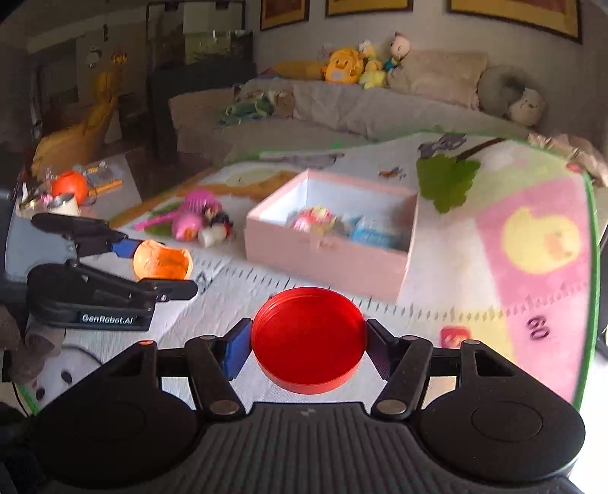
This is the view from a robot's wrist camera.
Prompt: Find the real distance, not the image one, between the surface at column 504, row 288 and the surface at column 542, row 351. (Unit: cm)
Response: 10.5

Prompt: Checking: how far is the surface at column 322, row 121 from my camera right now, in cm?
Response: 155.6

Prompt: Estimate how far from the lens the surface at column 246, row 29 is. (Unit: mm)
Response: 2080

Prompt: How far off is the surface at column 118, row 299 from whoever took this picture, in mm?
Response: 134

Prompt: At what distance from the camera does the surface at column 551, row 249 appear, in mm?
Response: 265

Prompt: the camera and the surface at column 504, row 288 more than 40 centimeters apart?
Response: No

